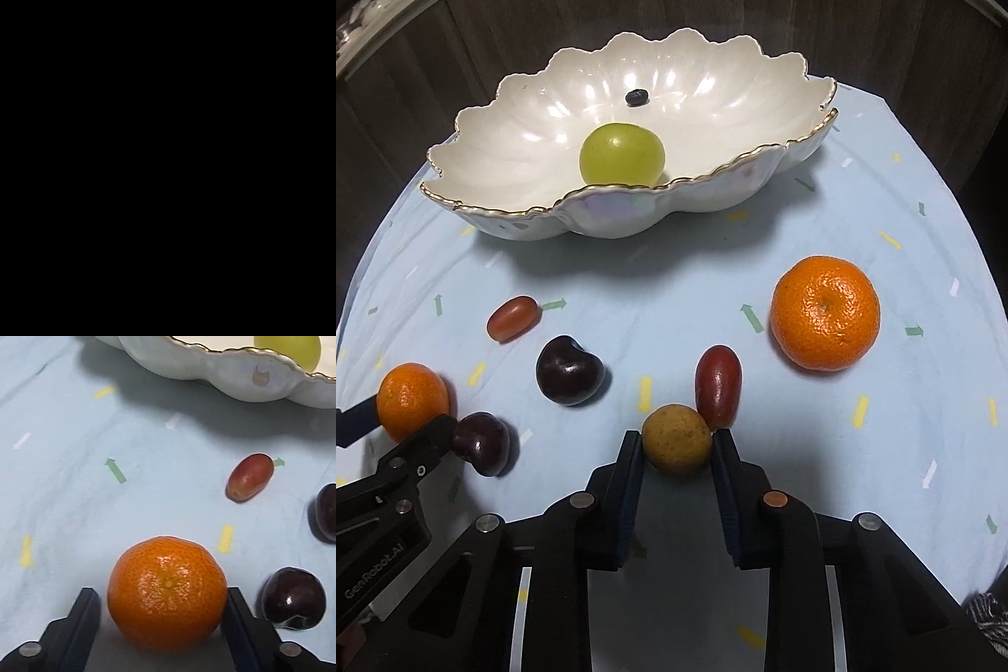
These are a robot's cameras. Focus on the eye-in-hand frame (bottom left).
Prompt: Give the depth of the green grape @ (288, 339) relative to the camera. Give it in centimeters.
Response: 15.6 centimetres

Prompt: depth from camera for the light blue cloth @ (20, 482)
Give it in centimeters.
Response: 14.9 centimetres

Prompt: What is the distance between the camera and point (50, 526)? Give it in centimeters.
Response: 13.7 centimetres

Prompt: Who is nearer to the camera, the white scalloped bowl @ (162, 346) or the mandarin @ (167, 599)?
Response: the mandarin

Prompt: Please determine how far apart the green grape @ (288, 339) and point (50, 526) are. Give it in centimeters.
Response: 18.3 centimetres

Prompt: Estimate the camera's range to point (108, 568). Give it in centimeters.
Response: 13.0 centimetres

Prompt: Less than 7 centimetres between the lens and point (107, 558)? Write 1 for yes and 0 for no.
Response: 0

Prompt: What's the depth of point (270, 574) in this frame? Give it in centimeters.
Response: 13.1 centimetres

